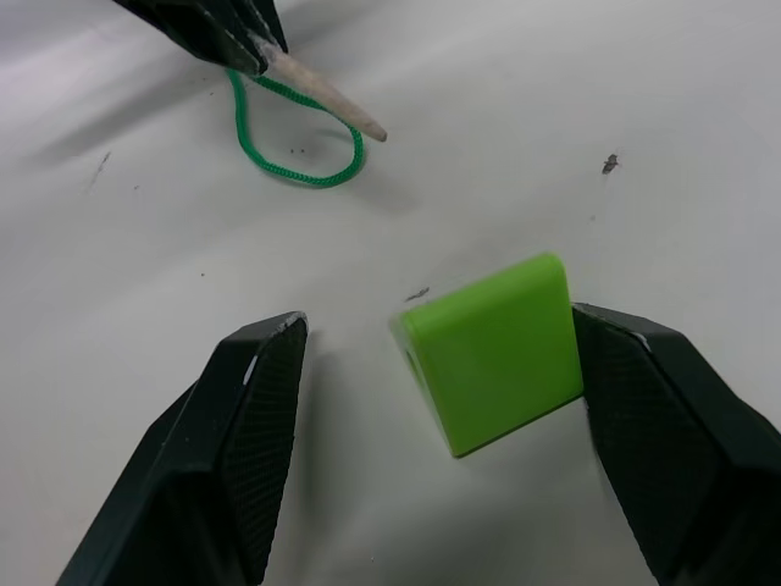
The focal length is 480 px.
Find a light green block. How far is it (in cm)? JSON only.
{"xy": [489, 348], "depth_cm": 8.3}
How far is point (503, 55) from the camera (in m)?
0.148
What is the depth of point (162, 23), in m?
0.110
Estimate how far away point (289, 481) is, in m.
0.091
